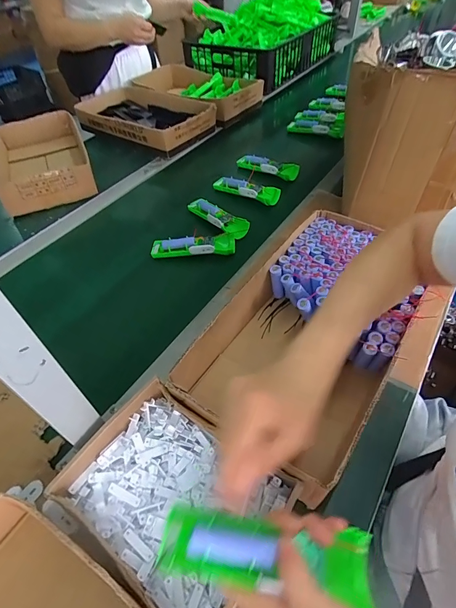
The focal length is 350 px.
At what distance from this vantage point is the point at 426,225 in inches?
14.71

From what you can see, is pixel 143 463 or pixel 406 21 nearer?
pixel 143 463

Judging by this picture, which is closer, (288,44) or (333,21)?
(288,44)

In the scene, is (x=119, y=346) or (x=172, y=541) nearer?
(x=172, y=541)

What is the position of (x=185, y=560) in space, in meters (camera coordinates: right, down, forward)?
(-0.032, 0.195, 0.265)

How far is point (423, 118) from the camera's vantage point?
539 mm

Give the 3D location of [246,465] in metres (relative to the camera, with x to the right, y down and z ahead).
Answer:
(0.014, 0.128, 0.275)

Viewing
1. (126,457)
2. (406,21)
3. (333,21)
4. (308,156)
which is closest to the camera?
(126,457)

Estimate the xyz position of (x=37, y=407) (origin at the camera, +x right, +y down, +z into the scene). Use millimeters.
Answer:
(-173, 94, 317)

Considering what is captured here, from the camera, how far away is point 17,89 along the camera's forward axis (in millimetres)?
2218

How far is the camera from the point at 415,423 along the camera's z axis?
54.2 centimetres

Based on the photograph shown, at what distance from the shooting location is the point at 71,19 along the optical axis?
932mm

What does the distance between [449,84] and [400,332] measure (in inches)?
13.95

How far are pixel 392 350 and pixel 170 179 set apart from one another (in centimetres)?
75.4

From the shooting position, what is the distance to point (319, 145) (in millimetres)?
1009

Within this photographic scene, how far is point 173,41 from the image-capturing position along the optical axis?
1129mm

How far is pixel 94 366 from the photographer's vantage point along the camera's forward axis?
2.524 ft

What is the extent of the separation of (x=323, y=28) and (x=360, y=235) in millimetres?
1080

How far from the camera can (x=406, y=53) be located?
0.552m

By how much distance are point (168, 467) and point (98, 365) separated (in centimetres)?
43.3

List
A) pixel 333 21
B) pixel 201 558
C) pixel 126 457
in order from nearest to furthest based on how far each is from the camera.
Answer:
1. pixel 201 558
2. pixel 126 457
3. pixel 333 21

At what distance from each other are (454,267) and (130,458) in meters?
0.387

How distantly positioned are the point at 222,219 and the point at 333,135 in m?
0.490
